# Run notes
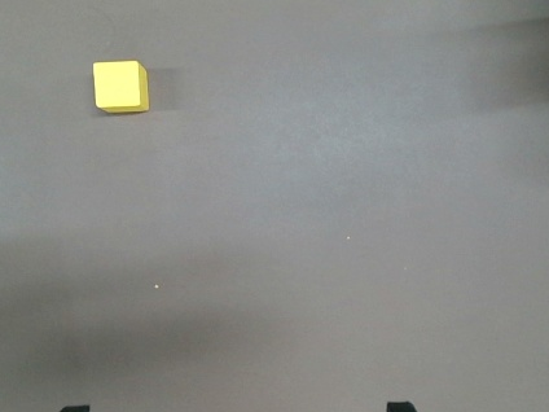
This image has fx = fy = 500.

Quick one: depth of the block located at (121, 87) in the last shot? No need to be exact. Roughly 55 centimeters.
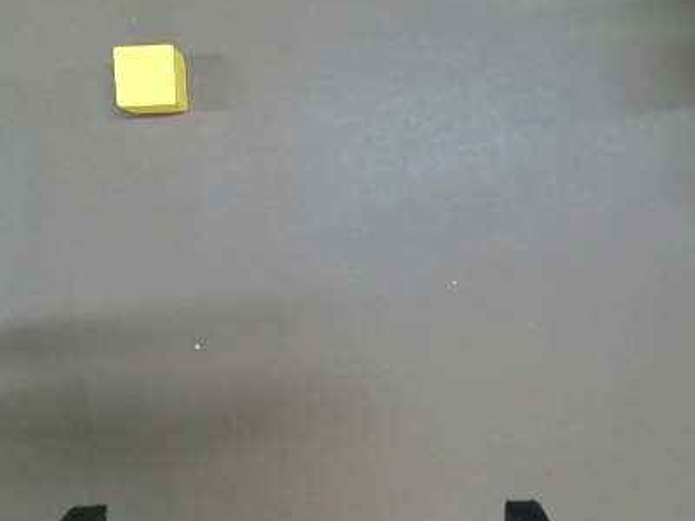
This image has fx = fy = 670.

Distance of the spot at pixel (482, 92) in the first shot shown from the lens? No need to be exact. I'd estimate 62 centimeters.
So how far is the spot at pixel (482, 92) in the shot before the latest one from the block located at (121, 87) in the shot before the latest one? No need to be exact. Close to 43 centimeters.
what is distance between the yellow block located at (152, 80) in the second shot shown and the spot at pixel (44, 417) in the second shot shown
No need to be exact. The distance is about 33 centimeters.
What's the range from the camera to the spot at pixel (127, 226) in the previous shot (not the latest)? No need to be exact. About 61 centimeters.
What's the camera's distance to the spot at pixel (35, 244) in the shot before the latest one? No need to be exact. About 61 centimeters.
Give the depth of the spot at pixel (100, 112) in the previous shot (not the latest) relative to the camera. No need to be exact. The camera is 61 centimeters from the spot at pixel (100, 112) in the previous shot (not the latest).
